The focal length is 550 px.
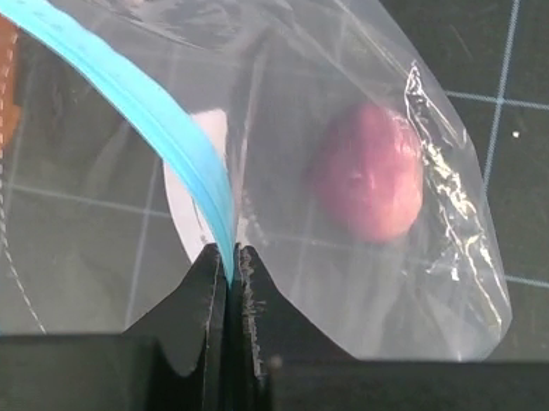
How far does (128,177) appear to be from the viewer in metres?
0.374

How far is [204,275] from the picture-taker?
4.58 inches

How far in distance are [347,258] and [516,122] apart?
0.135 metres

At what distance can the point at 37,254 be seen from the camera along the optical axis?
1.250ft

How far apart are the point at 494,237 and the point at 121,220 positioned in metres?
0.244

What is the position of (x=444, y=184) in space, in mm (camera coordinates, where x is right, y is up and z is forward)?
(107, 13, 355)

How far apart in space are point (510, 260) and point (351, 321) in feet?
0.345

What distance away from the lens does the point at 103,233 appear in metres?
0.376

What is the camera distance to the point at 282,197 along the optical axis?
35.5cm

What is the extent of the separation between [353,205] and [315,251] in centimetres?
3.8

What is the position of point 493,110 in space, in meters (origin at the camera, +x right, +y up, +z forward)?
(0.137, 0.060, 0.352)

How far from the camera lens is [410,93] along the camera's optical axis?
0.356 meters

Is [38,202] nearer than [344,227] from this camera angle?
No

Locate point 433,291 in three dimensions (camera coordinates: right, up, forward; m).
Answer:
(0.100, -0.054, 0.355)

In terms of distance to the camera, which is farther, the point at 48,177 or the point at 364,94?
the point at 48,177

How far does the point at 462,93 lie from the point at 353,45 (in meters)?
0.076

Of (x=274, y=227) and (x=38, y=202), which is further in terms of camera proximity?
(x=38, y=202)

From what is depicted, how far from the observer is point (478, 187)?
352 mm

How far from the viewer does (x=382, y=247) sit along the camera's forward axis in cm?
35.6

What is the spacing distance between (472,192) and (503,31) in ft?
0.341

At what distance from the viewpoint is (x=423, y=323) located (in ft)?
1.168
